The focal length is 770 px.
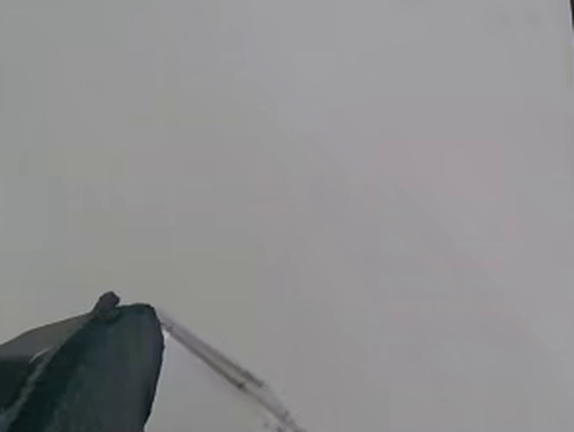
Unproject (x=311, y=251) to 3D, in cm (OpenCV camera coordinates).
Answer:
(0.6, 0.8, 17.4)

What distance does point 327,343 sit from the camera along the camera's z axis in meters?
0.162

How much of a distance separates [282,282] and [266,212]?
0.018 metres

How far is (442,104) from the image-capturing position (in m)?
0.232

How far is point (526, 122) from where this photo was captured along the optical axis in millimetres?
250

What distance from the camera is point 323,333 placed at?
163 millimetres

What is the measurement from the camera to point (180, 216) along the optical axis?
0.536 feet

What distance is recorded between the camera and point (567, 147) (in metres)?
0.254

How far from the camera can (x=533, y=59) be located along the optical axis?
0.276 m

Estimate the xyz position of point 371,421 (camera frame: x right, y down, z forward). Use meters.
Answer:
(0.017, 0.042, 0.155)

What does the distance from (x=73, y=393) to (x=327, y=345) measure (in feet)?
0.308

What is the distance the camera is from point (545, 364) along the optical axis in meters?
0.189

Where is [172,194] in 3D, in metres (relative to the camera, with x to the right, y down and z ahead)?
(-0.023, -0.004, 0.166)

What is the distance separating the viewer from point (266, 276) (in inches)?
6.48
